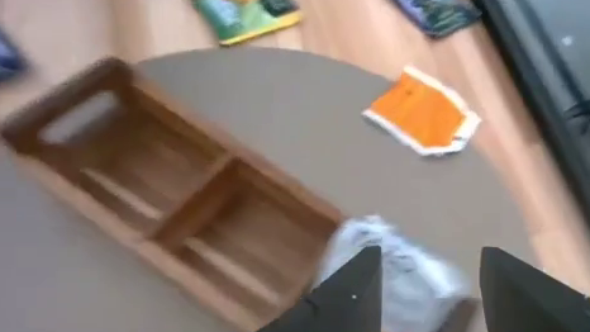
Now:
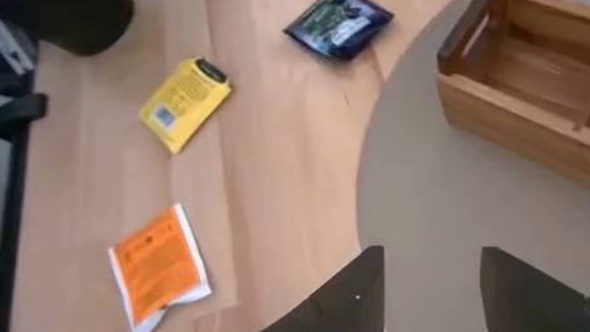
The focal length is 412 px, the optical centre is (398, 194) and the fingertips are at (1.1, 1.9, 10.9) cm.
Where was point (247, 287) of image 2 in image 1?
out of view
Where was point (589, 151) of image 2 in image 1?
[151, 264]
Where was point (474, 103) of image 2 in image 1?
[51, 190]
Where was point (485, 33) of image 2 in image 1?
[105, 117]
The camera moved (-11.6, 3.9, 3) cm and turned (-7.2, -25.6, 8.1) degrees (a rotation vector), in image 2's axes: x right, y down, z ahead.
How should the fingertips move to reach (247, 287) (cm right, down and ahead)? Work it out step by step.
Match in image 1: out of view, so can't triangulate
Estimated depth ≈ 27.6 cm
Right of the camera = (x - centre x) * depth / focal length = (247 - 398) * 27.6 / 412 = -10.1 cm
Down from the camera = (y - centre y) * depth / focal length = (287 - 194) * 27.6 / 412 = 6.2 cm
Offset = (right, down, depth) - fingertips = (-10.1, 6.2, 27.6) - (1.1, 1.9, 10.9) = (-11.2, 4.3, 16.7) cm
Between the fingers? no
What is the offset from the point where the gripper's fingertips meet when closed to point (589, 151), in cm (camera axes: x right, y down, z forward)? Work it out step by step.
Match in image 1: (151, 264)
Lens distortion: small
Corrected for the turn = (151, 264) rotated by (7.2, 25.6, -8.1) degrees = (368, 222)
Disparity in x = 368 - 589 = -221 px
Pixels from centre = 368 - 398 = -30 px
Depth = (focal length * move right - pixels from centre * move ahead) / disparity = (412 * (-11.6) - (-30) * 3) / (-221) = (-4779.2 - (-90)) / (-221) = -4689.2 / (-221) = 21.2 cm
Right of the camera = (x - centre x) * depth / focal length = (589 - 398) * 21.2 / 412 = 9.8 cm
Down from the camera = (y - centre y) * depth / focal length = (151 - 194) * 21.2 / 412 = -2.2 cm
Offset = (right, down, depth) - fingertips = (9.8, -2.2, 21.2) - (1.1, 1.9, 10.9) = (8.7, -4.1, 10.3) cm
Between the fingers? no
